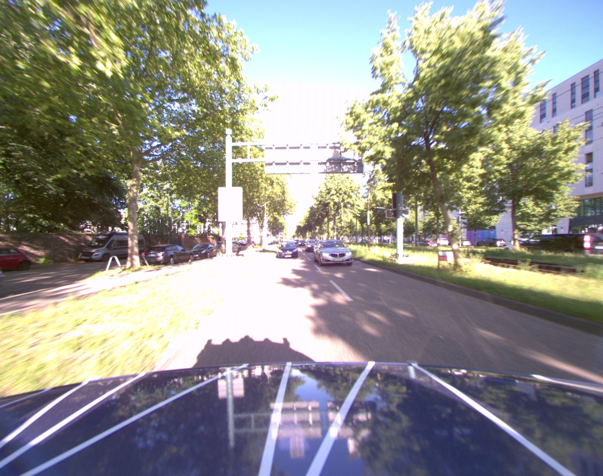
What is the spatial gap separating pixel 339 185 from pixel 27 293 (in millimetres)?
24542

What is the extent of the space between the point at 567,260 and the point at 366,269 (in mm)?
11321

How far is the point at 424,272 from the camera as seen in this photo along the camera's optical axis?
375 inches

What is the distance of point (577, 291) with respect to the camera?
6780mm

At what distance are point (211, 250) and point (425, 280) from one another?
58.7 feet

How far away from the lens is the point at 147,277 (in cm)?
986

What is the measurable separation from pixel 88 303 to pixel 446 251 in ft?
91.5

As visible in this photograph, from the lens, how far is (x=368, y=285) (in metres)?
8.79

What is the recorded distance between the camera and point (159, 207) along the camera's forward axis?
50873mm

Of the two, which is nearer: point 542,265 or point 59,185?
point 542,265

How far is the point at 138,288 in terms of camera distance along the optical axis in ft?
23.4

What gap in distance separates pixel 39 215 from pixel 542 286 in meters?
30.5

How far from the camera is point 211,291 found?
7.05 metres

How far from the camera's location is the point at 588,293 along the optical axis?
653 cm

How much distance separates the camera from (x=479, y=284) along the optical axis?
24.3 feet

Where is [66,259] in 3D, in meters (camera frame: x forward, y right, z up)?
(19.58, -19.93, -1.85)

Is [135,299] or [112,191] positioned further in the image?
[112,191]

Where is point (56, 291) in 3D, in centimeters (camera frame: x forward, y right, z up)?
(835, -891, -192)

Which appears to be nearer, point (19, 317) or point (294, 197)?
point (19, 317)

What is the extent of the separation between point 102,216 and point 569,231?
207 ft

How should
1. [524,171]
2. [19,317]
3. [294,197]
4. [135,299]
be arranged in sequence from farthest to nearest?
[294,197], [524,171], [135,299], [19,317]

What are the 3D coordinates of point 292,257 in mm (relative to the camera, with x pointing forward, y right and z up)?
(22041, -911, -1781)

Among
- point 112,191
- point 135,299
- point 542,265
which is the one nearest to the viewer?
point 135,299
